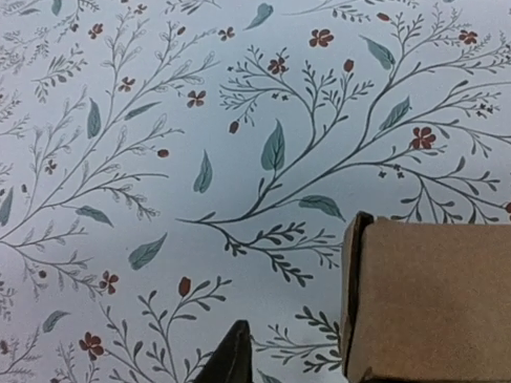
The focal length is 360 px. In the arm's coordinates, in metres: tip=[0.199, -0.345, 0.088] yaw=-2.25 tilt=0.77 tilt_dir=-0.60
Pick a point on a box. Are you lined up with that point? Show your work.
Box: pixel (492, 300)
Where the gripper would land if lowered straight down: (319, 308)
Error right in the image: about 0.046 m
Error up in the image: about 0.009 m
Image right, in the arm's axes = (cos(yaw), sin(yaw)) = (cos(-2.25), sin(-2.25)) = (-0.628, -0.778)
Image up, in the arm's axes = (-sin(yaw), cos(yaw)) = (0.778, -0.628)
Move = error right * image right + error up * image up = 0.046 * (-0.628, -0.778) + 0.009 * (0.778, -0.628) = (-0.022, -0.041) m
Target = tip + move = (0.199, -0.345) + (-0.022, -0.041) = (0.177, -0.386) m
Distance to move = sqrt((-0.022)^2 + (-0.041)^2) = 0.047 m
Lined up (within 0.02 m)? 0.047 >= 0.02, so no
